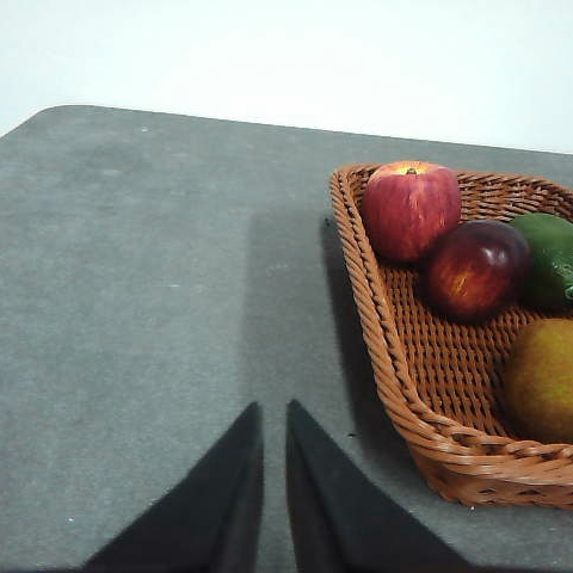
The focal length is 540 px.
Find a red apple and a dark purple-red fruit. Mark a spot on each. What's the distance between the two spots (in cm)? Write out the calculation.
Red apple: pixel (410, 209), depth: about 36.5 cm
Dark purple-red fruit: pixel (478, 269), depth: about 31.9 cm
Difference in the image plane: about 5.0 cm
Depth difference = 36.5 - 31.9 = 4.6 cm
Distance = sqrt(difference in the image plane^2 + depth difference^2) = sqrt(5.0^2 + 4.6^2) = 6.8 cm
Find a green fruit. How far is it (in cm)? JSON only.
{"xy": [555, 256], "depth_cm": 34.2}
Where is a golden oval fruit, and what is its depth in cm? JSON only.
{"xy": [571, 382], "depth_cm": 24.5}
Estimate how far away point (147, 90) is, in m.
0.682
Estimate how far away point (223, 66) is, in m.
0.668
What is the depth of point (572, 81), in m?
0.677
